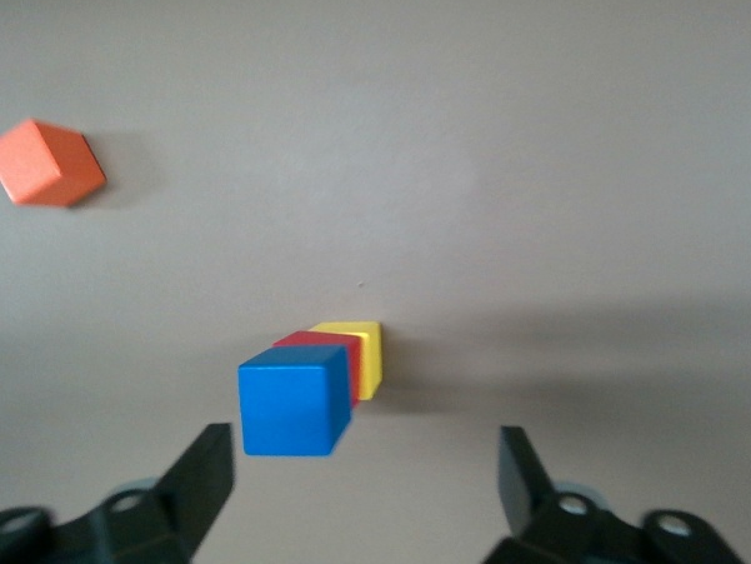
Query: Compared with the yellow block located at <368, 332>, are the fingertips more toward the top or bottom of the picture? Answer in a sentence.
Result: The fingertips are closer to the bottom edge than the yellow block located at <368, 332>.
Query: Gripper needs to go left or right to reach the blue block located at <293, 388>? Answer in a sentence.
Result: The blue block located at <293, 388> lies to the gripper's left.
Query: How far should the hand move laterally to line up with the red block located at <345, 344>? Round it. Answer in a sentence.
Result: Seen from the wrist camera, the red block located at <345, 344> is offset from the fingertips by 0.02m to the left.
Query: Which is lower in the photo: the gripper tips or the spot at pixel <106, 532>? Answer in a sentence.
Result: In the photo, the spot at pixel <106, 532> appears lower than the gripper tips.
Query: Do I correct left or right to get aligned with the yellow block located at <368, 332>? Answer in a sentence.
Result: Relative to the end effector, the yellow block located at <368, 332> falls on the left.
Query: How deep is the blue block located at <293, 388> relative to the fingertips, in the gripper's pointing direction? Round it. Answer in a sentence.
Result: The gripper's remaining advance to be level with the blue block located at <293, 388> is 0.07m.
